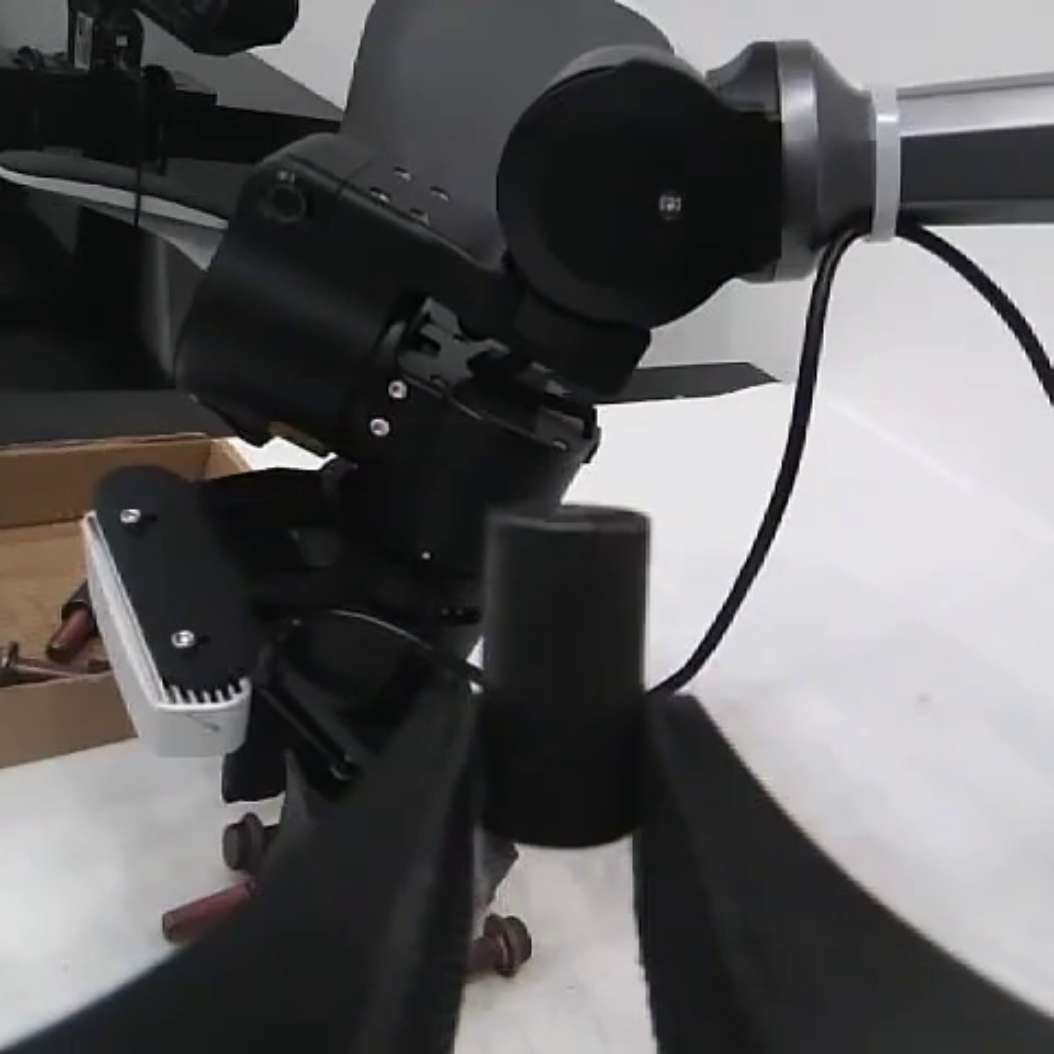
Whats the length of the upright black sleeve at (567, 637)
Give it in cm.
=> 3.5
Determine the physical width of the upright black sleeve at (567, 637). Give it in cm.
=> 1.7
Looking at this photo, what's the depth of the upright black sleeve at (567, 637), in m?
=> 0.112
